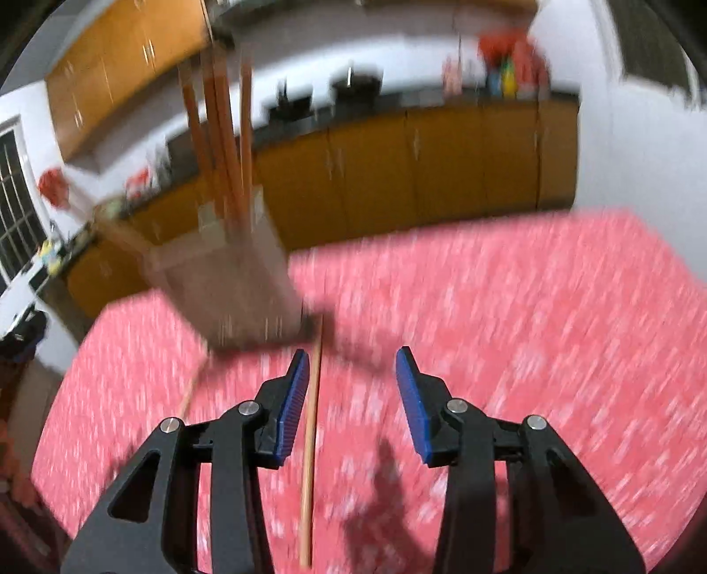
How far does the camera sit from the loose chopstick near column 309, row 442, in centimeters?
The loose chopstick near column 309, row 442 sits about 18.9 cm away.
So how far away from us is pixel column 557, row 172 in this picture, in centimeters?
I'd say 123.4 cm.
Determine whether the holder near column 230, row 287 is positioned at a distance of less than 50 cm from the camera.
yes
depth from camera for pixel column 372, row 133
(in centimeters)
It's about 114.6 cm away.
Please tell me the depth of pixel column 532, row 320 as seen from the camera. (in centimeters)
It's roughly 22.8 cm from the lens.
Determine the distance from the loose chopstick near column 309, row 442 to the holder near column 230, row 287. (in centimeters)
Approximately 14.8 cm.
